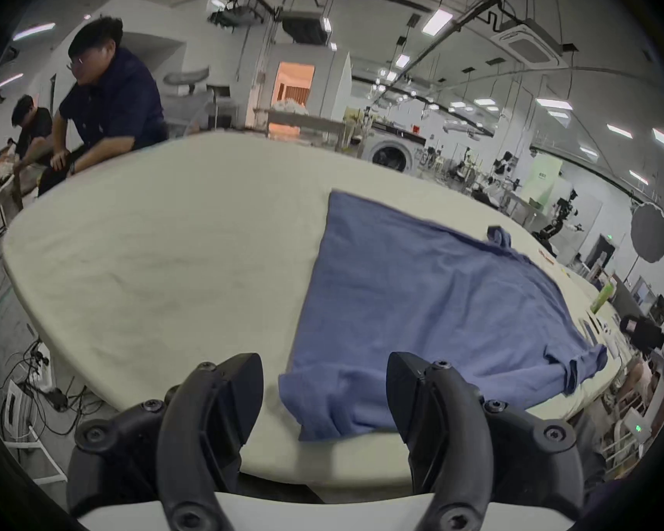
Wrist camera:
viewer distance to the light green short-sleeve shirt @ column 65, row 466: can't see any light green short-sleeve shirt
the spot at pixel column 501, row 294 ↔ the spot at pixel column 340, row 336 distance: 13in
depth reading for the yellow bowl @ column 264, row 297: yellow bowl not visible
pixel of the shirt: column 427, row 303
